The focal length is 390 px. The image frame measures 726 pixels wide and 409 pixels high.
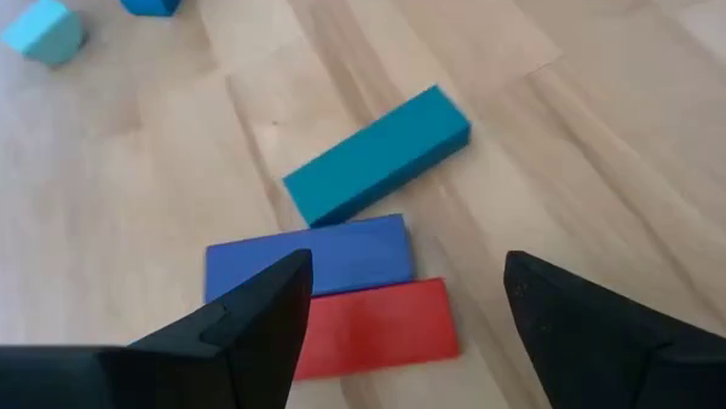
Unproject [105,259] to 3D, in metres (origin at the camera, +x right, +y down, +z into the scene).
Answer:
(-0.111, 0.024, 0.170)

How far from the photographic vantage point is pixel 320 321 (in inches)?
4.97

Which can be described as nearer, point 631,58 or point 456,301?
point 456,301

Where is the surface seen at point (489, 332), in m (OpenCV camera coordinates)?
(0.042, 0.042, 0.127)

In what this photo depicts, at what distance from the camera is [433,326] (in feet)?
0.39

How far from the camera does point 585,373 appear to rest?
0.07 m

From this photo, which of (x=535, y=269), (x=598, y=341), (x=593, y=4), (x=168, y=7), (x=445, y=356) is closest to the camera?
(x=598, y=341)

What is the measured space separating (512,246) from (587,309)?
68 mm

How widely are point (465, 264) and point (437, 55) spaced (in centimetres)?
9.6

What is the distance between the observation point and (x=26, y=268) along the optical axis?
0.18 m

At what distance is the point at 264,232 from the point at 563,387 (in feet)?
0.38

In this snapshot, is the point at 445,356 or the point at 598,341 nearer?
the point at 598,341

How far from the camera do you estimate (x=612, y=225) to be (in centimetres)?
13.2

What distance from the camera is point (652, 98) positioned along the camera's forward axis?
14.7 centimetres

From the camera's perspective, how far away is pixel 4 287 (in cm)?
17.6

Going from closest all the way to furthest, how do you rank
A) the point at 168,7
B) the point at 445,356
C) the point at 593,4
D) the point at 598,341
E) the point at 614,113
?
1. the point at 598,341
2. the point at 445,356
3. the point at 614,113
4. the point at 593,4
5. the point at 168,7

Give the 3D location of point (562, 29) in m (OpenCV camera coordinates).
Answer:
(0.087, -0.076, 0.167)

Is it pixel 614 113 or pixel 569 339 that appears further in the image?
pixel 614 113

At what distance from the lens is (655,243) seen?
0.13 m

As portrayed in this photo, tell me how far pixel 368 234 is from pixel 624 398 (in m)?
0.09

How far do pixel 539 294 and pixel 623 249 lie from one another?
6.4 cm

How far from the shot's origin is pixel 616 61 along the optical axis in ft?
0.51

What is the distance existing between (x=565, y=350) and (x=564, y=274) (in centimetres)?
1.7
